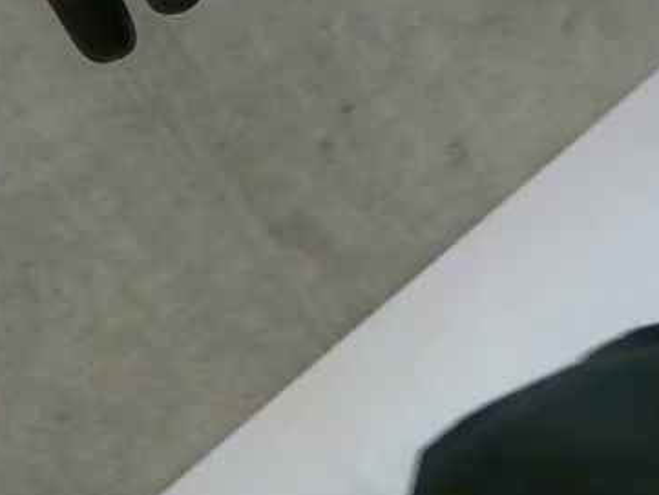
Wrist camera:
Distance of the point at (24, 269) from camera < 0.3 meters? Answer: Nope.
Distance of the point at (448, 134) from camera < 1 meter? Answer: Yep.
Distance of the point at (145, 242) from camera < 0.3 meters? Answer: Nope.
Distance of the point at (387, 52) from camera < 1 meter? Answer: Yep.
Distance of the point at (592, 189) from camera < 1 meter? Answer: Yep.
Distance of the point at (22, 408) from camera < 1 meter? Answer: Yep.
